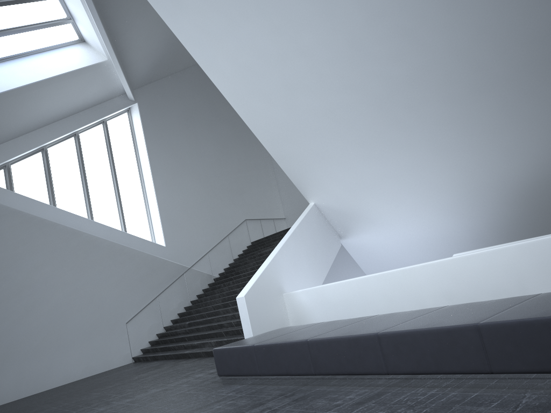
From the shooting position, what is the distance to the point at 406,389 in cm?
478

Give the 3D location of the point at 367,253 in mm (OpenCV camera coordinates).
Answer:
(3380, 1715, 17580)

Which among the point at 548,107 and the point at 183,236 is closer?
the point at 548,107

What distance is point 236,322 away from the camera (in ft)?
41.5

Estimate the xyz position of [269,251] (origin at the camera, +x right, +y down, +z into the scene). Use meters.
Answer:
(-0.24, 1.72, 18.31)

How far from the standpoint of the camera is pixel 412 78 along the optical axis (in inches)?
368

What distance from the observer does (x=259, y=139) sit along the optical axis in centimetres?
1396

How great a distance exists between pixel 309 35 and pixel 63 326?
10.7 meters

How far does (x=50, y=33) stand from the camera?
563 inches

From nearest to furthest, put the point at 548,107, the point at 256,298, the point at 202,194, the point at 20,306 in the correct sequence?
the point at 548,107, the point at 256,298, the point at 20,306, the point at 202,194

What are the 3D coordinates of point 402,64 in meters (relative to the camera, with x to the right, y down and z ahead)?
(2.44, -2.73, 9.17)

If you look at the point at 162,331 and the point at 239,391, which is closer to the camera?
the point at 239,391

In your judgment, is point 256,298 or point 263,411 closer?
point 263,411

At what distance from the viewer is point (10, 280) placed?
43.1 feet

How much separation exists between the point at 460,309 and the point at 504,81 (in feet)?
16.4

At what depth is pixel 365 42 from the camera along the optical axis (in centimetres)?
911

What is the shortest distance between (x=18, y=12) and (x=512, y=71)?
12129 mm

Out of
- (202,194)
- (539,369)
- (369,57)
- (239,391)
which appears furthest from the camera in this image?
(202,194)

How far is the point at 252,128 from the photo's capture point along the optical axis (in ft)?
44.7

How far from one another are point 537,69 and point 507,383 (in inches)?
234

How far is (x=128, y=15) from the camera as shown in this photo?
49.6 feet

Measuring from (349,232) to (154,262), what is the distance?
7.11 meters

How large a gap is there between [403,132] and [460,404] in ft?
25.5
